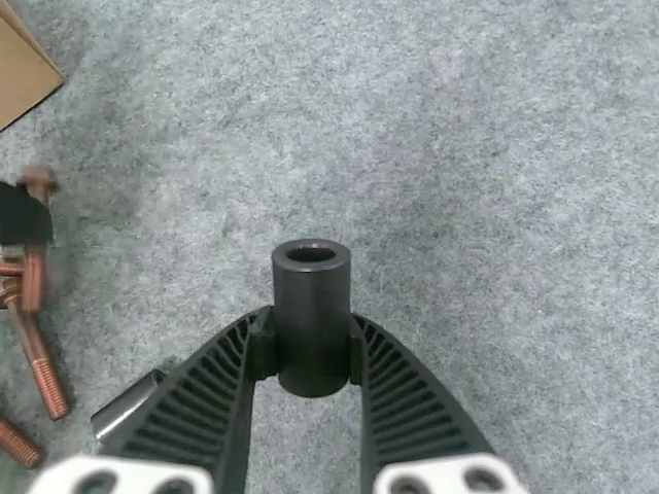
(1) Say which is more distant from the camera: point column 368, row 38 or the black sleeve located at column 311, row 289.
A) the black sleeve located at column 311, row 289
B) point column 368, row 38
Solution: B)
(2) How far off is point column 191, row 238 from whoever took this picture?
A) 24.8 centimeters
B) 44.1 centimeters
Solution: A)
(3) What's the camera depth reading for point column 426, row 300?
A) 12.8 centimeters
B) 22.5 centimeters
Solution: B)
